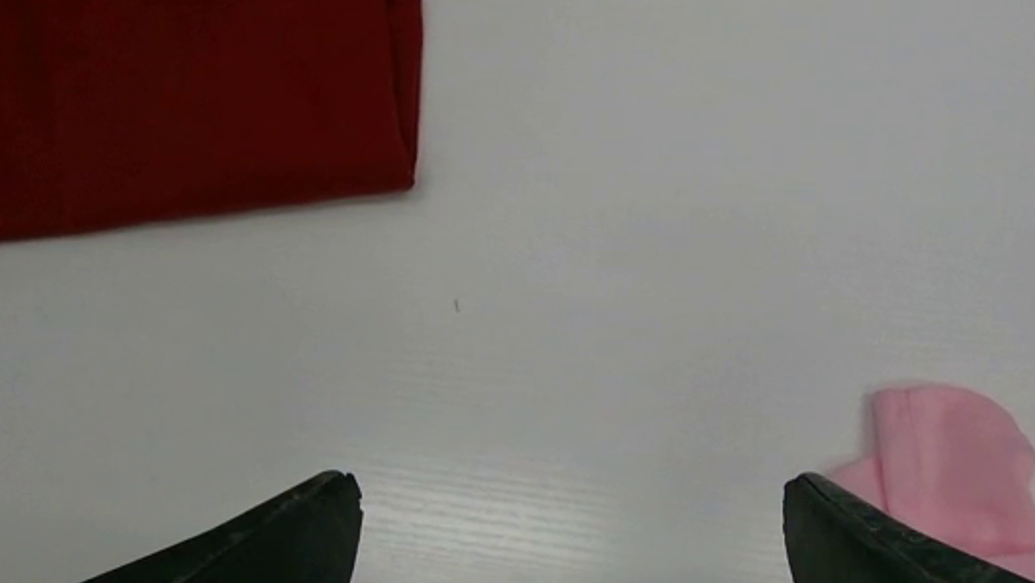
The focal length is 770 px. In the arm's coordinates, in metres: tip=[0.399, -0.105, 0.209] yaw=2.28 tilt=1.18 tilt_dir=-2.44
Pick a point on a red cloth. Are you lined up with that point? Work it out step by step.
Red cloth: pixel (173, 69)
Where the gripper would land if it went straight down: (576, 565)
Gap right in the image ≈ -0.193 m
Gap up in the image ≈ 0.229 m
Image right, in the arm's axes = (cos(yaw), sin(yaw)) = (cos(2.28), sin(2.28)) = (-0.651, 0.759)
Image up, in the arm's axes = (-sin(yaw), cos(yaw)) = (-0.759, -0.651)
Move = gap right * image right + gap up * image up = -0.193 * (-0.651, 0.759) + 0.229 * (-0.759, -0.651) = (-0.048, -0.296) m
New position = tip + move = (0.399, -0.105) + (-0.048, -0.296) = (0.351, -0.401) m
Length of the move = sqrt((-0.048)^2 + (-0.296)^2) = 0.300 m
Lined up (within 0.02 m)? 0.300 >= 0.02, so no
